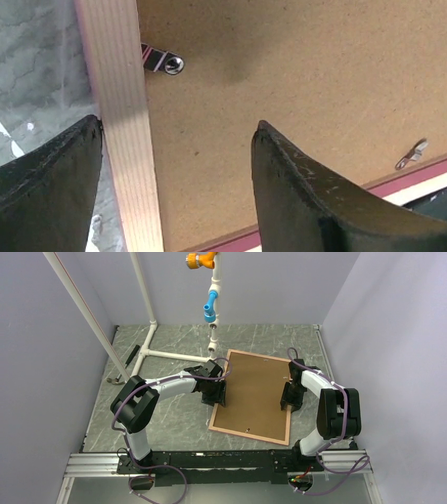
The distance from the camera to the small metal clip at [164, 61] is 14.9 centimeters.
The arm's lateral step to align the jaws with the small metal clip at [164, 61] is 0.5 centimeters left.
